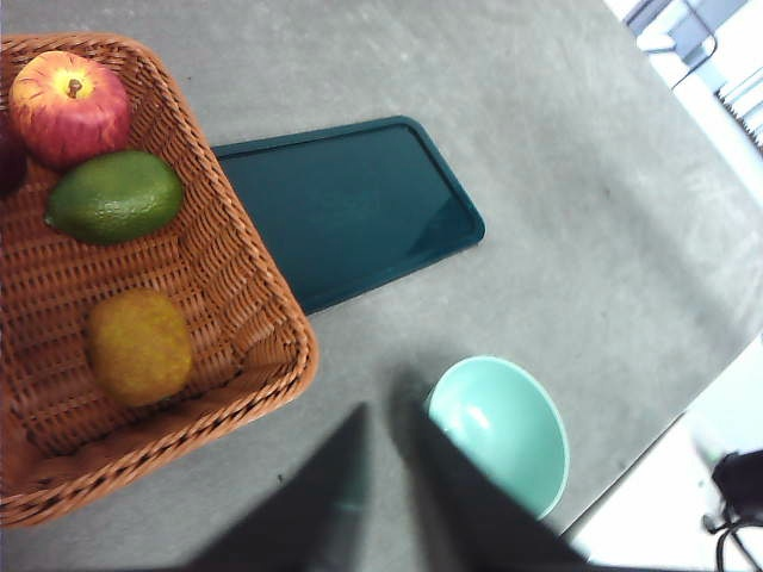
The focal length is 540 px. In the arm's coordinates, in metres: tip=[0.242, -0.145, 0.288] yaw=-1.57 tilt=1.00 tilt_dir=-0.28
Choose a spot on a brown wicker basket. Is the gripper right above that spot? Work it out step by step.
Brown wicker basket: pixel (256, 292)
Where the gripper would land: (221, 565)
Offset right in the picture ≈ -0.012 m (as if seen from straight overhead; perspective puts the point's pixel right of the landing spot)
Offset up in the picture ≈ 0.155 m
Picture right, in the arm's axes = (cos(yaw), sin(yaw)) = (cos(-1.57), sin(-1.57)) = (0.001, -1.000)
Picture up, in the arm's axes = (-sin(yaw), cos(yaw)) = (1.000, 0.001)
Move = offset right × picture right + offset up × picture up = -0.012 × (0.001, -1.000) + 0.155 × (1.000, 0.001) = (0.155, 0.012) m
Target = tip + move = (0.242, -0.145) + (0.155, 0.012) = (0.397, -0.133) m
Distance to move = √(0.155² + 0.012²) = 0.155 m
Lined up (within 0.02 m)? 0.155 ≥ 0.02, so no
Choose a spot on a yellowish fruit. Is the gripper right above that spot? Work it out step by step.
Yellowish fruit: pixel (141, 346)
Where the gripper would land: (221, 565)
Offset right in the picture ≈ -0.071 m
Offset up in the picture ≈ 0.102 m
Picture right, in the arm's axes = (cos(yaw), sin(yaw)) = (cos(-1.57), sin(-1.57)) = (0.001, -1.000)
Picture up, in the arm's axes = (-sin(yaw), cos(yaw)) = (1.000, 0.001)
Move = offset right × picture right + offset up × picture up = -0.071 × (0.001, -1.000) + 0.102 × (1.000, 0.001) = (0.102, 0.071) m
Target = tip + move = (0.242, -0.145) + (0.102, 0.071) = (0.344, -0.074) m
Distance to move = √(0.102² + 0.071²) = 0.124 m
Lined up (within 0.02 m)? 0.124 ≥ 0.02, so no
